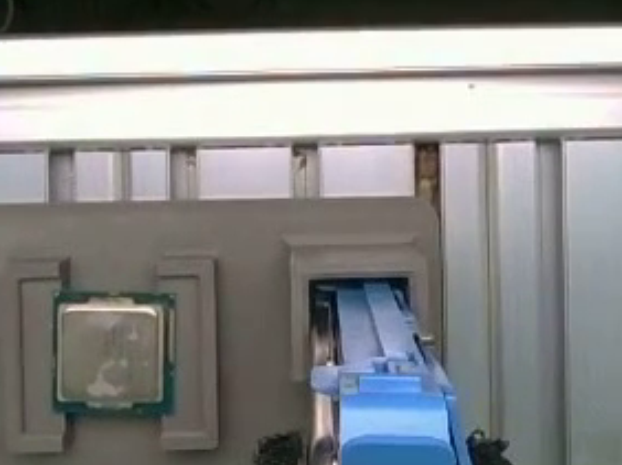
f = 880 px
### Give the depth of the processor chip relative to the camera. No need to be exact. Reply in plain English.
Estimated at 10in.

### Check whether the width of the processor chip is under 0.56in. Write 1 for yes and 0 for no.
0

